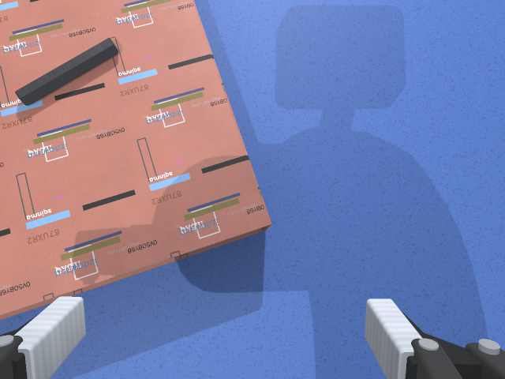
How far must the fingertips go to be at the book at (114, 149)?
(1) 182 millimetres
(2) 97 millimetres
2
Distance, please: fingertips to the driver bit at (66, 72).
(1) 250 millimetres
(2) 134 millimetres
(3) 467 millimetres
2
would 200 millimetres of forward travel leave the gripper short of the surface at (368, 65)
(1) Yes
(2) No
2
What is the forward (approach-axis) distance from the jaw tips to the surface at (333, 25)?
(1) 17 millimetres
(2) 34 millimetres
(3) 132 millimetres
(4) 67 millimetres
3
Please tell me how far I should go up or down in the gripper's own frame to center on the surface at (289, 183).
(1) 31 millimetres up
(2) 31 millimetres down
1
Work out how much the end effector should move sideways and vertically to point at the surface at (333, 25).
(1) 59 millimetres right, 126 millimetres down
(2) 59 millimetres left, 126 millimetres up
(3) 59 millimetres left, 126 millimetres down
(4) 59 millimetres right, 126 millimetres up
4
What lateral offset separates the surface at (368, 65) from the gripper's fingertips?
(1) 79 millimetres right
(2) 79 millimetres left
1
